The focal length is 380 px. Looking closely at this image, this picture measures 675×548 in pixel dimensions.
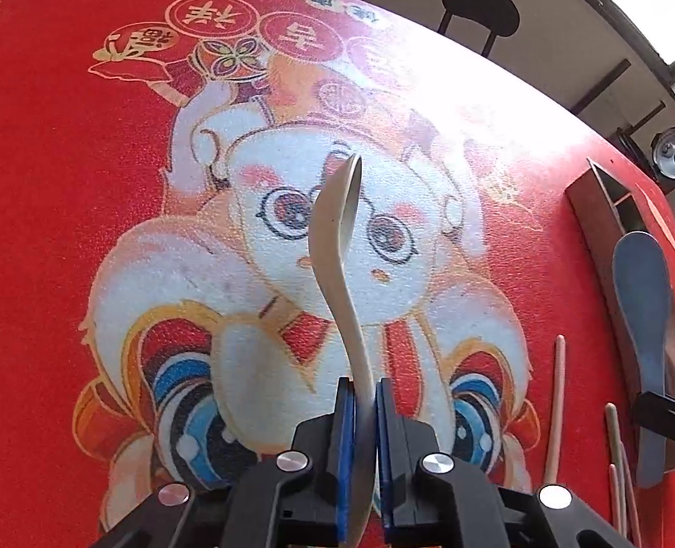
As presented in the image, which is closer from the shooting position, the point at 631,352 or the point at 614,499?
the point at 614,499

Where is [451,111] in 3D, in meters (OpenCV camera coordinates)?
(0.092, -0.136, 0.287)

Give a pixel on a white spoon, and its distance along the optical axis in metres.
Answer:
[340,224], 0.139 metres

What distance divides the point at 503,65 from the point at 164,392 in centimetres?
138.1

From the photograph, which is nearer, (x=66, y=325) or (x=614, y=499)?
(x=66, y=325)

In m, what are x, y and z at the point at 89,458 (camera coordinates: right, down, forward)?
(-0.085, 0.060, 0.098)

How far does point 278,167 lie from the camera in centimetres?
18.6

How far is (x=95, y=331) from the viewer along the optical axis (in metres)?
0.12

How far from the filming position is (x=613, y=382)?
22.1 centimetres

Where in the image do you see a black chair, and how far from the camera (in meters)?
[481, 10], 0.701 meters

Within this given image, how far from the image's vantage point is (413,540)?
0.06 meters

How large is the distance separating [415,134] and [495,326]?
0.14 m

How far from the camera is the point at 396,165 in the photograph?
222 mm

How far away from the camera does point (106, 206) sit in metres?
0.14

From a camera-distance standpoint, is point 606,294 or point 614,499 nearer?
point 614,499

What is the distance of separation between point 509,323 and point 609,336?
0.408 feet

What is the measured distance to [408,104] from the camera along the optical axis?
10.40 inches

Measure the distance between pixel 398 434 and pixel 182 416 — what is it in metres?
0.07

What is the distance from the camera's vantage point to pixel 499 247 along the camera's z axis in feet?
0.75
